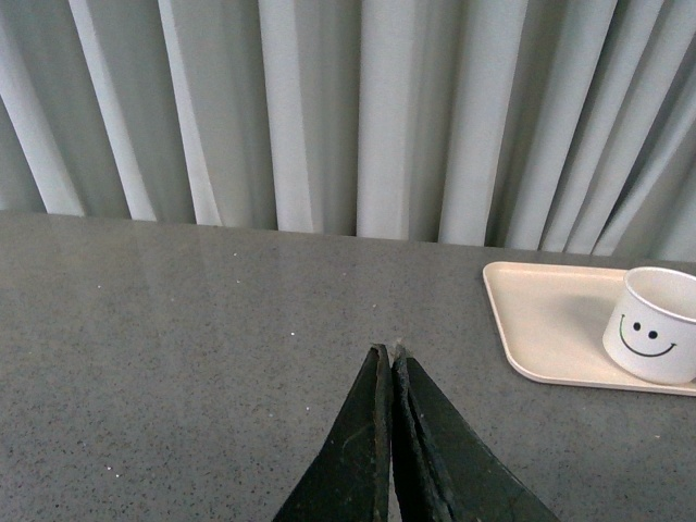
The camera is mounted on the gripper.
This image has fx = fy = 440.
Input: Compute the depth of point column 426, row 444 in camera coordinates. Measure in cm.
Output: 6.9 cm
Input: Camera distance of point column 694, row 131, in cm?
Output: 56.0 cm
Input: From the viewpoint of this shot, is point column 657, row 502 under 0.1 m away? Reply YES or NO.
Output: NO
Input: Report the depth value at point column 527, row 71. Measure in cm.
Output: 55.7 cm
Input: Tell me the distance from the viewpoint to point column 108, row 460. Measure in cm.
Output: 34.5 cm
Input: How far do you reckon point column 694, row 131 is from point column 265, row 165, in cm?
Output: 59.2 cm
